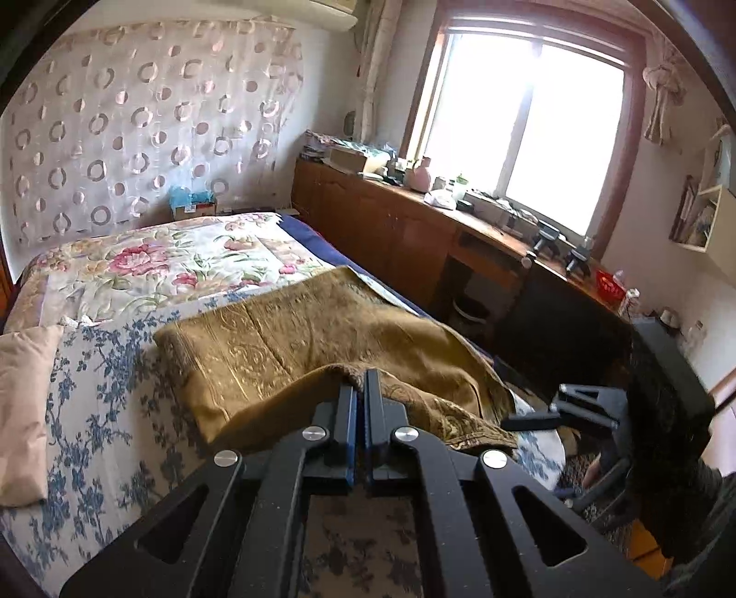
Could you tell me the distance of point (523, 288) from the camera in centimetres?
76.1

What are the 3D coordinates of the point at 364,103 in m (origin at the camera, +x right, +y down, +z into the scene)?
(0.028, -1.552, 1.734)

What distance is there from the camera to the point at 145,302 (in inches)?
26.05

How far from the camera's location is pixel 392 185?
1676 millimetres

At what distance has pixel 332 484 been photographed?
6.4 cm

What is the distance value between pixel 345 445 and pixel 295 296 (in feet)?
0.985

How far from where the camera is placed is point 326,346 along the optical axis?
0.298 m

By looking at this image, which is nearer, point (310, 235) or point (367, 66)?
point (310, 235)

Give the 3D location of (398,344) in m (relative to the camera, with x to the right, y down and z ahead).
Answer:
(0.040, 0.038, 0.299)

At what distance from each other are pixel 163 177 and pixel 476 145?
2.068 meters

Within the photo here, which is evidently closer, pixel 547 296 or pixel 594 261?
pixel 547 296

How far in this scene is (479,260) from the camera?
125.7 centimetres

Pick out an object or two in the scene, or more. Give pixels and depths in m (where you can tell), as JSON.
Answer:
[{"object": "beige pillow", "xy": [23, 405]}, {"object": "golden-brown patterned cloth", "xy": [299, 350], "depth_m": 0.293}, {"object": "flowered quilt", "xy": [152, 267], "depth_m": 0.818}, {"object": "cluttered wooden cabinet", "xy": [396, 226], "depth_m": 1.546}]

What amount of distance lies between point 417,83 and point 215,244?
1.718 metres

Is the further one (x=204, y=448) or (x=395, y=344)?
(x=395, y=344)

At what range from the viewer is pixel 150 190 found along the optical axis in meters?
1.381

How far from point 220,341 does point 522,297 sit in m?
0.832

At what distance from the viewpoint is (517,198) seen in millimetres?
1429
